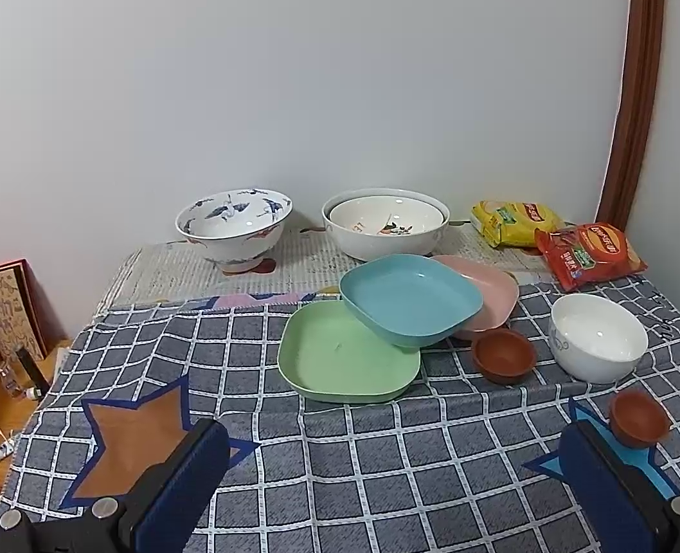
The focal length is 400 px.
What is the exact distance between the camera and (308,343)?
43.7cm

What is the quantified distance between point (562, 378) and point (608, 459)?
359mm

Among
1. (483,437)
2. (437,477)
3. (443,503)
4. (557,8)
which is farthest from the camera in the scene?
(557,8)

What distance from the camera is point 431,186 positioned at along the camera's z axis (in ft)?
2.304

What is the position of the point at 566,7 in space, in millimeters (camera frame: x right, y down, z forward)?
(400, -530, 530)

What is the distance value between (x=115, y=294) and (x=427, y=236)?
1.564 feet

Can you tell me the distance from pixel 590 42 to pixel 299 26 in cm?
55.3

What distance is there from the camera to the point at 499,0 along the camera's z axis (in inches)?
20.90

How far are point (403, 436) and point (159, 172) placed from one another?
23.00 inches

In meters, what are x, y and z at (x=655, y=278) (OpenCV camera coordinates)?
(0.651, -0.010, 0.630)

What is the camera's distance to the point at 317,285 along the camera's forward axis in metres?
0.547

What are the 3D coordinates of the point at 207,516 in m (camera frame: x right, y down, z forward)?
(-0.113, 0.186, 0.262)

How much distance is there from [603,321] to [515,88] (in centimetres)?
46.1

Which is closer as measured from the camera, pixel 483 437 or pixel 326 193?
pixel 483 437

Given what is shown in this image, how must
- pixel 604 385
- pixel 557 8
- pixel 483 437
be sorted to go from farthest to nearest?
pixel 557 8 > pixel 604 385 > pixel 483 437

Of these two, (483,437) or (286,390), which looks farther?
(286,390)

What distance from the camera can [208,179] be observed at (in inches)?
25.61

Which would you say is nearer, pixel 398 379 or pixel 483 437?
pixel 483 437

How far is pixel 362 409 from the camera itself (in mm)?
336

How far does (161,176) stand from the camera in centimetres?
63.4

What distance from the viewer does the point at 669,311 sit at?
0.448 m

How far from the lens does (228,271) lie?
0.589 metres

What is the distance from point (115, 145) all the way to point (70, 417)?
0.474m
